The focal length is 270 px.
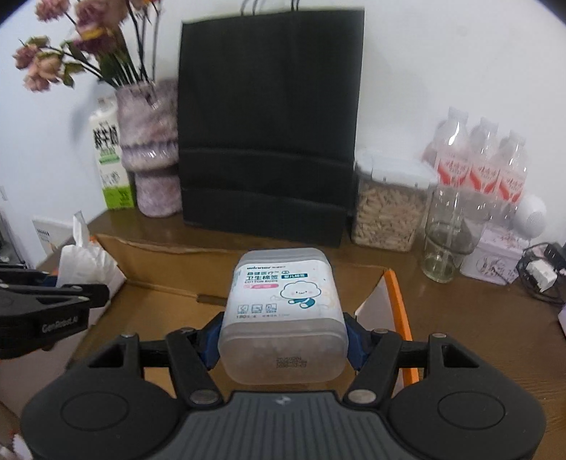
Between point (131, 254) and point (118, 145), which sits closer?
point (131, 254)

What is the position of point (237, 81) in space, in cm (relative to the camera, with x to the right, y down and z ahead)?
(-5.9, -19.4, 30.7)

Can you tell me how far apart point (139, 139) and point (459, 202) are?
0.484 m

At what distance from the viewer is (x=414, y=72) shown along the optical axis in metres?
0.327

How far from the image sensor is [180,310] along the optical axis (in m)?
0.265

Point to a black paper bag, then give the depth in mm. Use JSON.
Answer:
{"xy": [270, 138], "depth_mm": 335}

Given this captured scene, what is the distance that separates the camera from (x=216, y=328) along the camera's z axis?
0.111m

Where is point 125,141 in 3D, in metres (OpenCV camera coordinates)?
(-0.252, -0.149, 0.364)

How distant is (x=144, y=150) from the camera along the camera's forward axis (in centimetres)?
37.2

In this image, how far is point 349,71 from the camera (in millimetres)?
260

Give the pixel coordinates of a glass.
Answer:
[450, 239]

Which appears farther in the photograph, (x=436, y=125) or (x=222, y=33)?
(x=436, y=125)

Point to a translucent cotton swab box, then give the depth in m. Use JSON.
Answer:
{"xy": [284, 311], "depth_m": 0.113}

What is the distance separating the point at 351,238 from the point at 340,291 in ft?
0.503

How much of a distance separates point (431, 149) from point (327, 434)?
1.418ft

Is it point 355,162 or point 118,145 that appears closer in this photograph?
point 355,162

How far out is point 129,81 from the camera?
1.055 ft

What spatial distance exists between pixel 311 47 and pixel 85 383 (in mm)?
343

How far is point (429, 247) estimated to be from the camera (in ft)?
1.084

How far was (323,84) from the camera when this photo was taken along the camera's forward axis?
27.9cm
